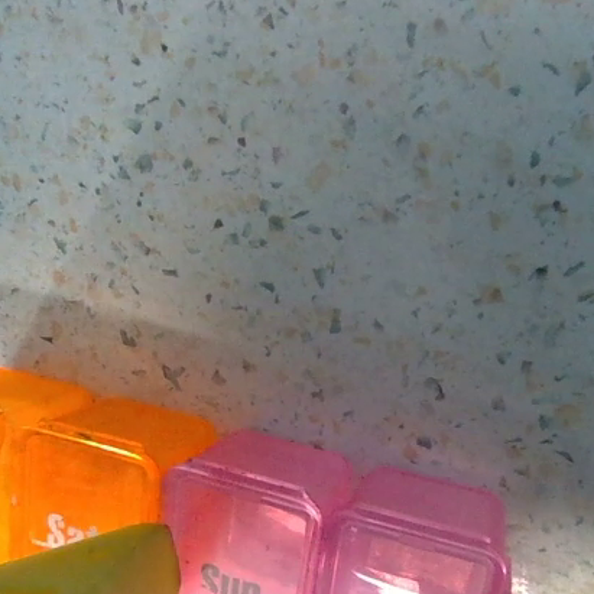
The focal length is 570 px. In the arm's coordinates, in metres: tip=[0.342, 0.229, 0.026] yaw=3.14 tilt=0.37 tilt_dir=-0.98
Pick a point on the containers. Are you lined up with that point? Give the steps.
Containers: pixel (276, 544)
Where the gripper would land: (386, 551)
Offset right in the picture: about -0.016 m
Offset up in the picture: about 0.003 m
Picture right, in the arm's axes = (cos(yaw), sin(yaw)) = (cos(3.14), sin(3.14)) = (-1.000, 0.002)
Picture up, in the arm's axes = (-sin(yaw), cos(yaw)) = (-0.002, -1.000)
Move = offset right * picture right + offset up * picture up = -0.016 * (-1.000, 0.002) + 0.003 * (-0.002, -1.000) = (0.016, -0.003) m
New position = tip + move = (0.342, 0.229) + (0.016, -0.003) = (0.358, 0.226) m
Length of the move = sqrt(0.016^2 + (-0.003)^2) = 0.016 m
Lined up (within 0.02 m)? 0.016 < 0.02, so yes
